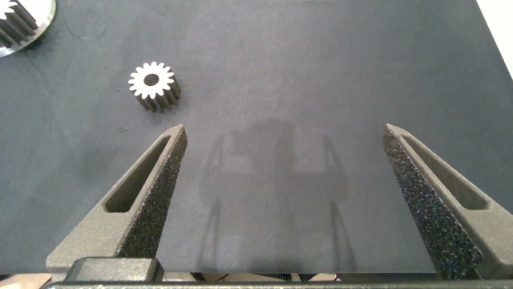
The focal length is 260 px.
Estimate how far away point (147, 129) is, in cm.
24.8
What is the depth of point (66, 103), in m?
0.258
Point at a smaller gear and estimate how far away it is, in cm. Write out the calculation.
Location: (154, 84)
Opposite edges: (142, 67), (170, 108)
Apparent size = sqrt((170 - 142)^2 + (108 - 67)^2) = 50 px
True size ≈ 4.5 cm
Distance from the camera = focal length * true size / apparent size = 260 * 4.5 / 50 = 23.4 cm
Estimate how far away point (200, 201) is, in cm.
22.3
